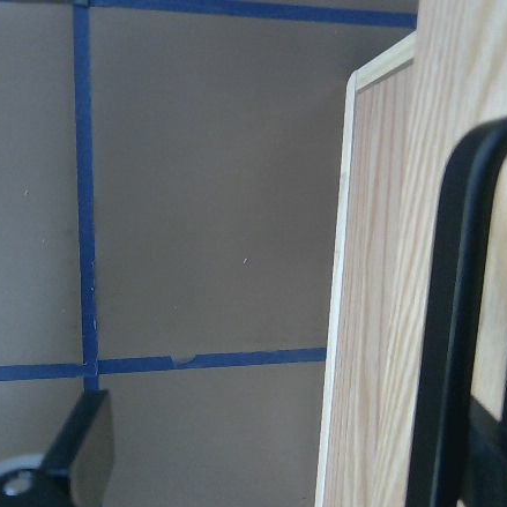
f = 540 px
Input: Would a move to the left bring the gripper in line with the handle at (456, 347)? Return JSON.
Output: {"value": false}
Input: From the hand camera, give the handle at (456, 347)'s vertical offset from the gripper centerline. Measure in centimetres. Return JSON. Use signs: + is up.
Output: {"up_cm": 3.0}
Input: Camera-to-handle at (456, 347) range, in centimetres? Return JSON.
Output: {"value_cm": 11.9}
